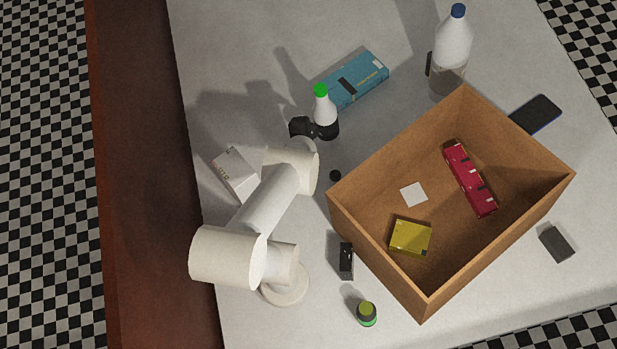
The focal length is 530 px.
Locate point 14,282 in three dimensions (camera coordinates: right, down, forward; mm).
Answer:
(-1271, 467, 2301)

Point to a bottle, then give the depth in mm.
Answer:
(366, 313), 1100 mm

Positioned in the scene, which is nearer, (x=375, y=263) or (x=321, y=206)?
(x=375, y=263)

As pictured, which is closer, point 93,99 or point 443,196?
point 93,99

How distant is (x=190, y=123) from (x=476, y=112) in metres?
0.76

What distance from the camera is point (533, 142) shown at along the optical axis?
1.09 metres

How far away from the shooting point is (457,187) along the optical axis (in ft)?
4.26

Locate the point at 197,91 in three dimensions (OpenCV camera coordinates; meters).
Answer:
(-0.319, -0.239, 1.531)

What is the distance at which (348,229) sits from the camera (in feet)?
3.76

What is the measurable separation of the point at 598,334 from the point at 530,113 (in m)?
1.04

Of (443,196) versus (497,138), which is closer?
(497,138)

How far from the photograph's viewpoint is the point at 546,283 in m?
1.18

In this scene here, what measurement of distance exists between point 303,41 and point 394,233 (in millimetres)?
659

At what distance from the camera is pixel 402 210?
129.1cm

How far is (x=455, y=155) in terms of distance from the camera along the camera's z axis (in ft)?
4.26

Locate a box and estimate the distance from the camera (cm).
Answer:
(236, 174), 120.0 cm

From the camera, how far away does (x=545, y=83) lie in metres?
1.40

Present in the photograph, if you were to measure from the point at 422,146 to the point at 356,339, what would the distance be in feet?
1.54

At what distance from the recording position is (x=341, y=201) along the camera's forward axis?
3.863 feet
